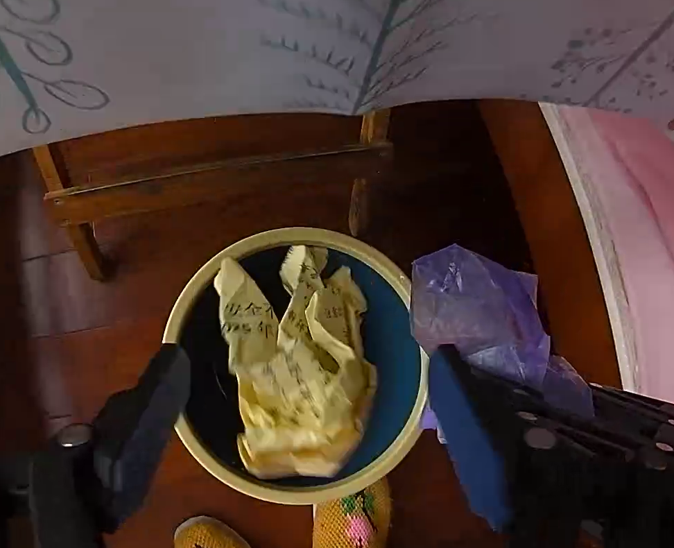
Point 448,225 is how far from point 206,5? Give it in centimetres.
65.6 cm
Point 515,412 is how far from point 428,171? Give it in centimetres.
65.3 cm
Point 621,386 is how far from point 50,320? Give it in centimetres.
77.0 cm
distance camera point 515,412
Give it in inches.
3.7 in
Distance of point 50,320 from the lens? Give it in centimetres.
52.9 cm
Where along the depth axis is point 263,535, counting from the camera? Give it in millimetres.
547 mm
